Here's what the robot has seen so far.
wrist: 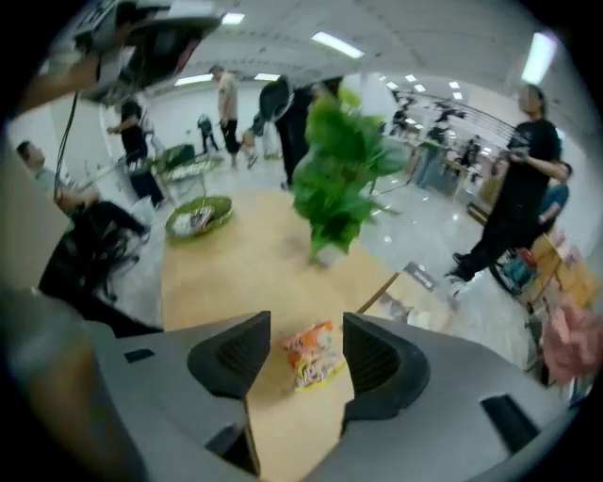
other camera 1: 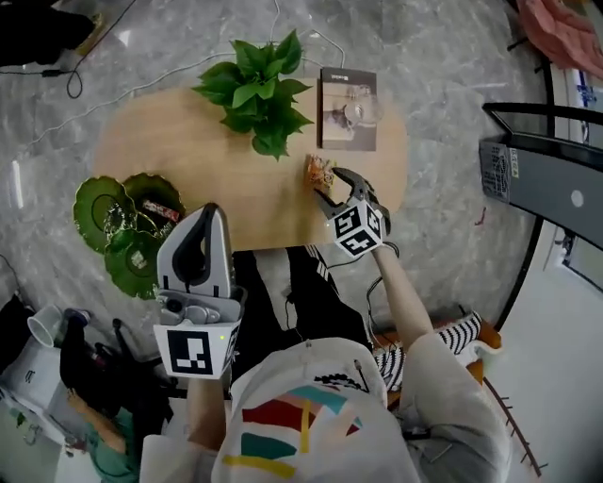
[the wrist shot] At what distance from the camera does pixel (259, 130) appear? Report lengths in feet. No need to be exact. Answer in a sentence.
The distance from the camera to pixel (259, 130) is 8 feet.
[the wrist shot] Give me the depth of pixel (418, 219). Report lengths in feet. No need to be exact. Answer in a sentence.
Pixel (418, 219) is at a depth of 5 feet.
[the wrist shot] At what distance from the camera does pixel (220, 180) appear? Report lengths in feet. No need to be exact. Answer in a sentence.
The range from the camera to pixel (220, 180) is 7 feet.
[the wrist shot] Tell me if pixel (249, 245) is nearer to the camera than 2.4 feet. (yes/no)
yes
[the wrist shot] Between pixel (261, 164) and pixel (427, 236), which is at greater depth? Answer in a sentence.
Of pixel (261, 164) and pixel (427, 236), the more remote from the camera is pixel (261, 164).
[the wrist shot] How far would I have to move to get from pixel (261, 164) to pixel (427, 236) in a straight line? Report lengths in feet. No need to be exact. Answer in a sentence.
Going straight from pixel (261, 164) to pixel (427, 236) covers 10 feet.
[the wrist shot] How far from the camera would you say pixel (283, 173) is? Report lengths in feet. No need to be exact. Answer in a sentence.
Looking through the camera, pixel (283, 173) is about 8 feet away.
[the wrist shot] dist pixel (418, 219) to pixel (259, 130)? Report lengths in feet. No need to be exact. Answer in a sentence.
The straight-line distance between pixel (418, 219) and pixel (259, 130) is 11 feet.
